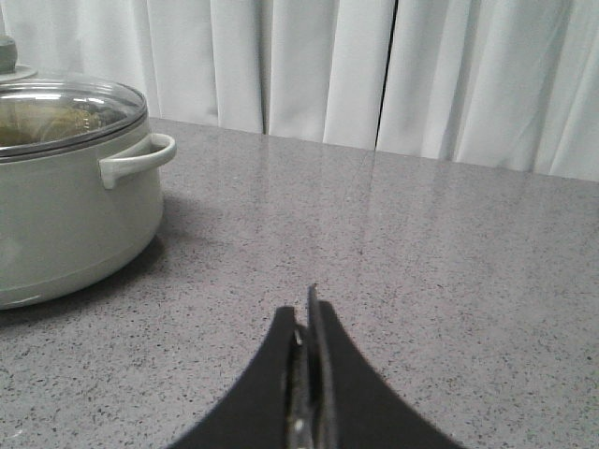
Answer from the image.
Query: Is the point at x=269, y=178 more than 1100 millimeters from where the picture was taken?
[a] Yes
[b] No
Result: b
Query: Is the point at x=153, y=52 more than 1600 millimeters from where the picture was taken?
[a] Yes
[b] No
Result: b
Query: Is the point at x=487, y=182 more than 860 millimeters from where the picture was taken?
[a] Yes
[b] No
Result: b
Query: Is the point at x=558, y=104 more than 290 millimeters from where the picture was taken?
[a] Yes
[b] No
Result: a
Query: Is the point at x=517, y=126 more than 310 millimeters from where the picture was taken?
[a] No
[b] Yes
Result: b
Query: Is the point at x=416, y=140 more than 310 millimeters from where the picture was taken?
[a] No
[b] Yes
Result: b
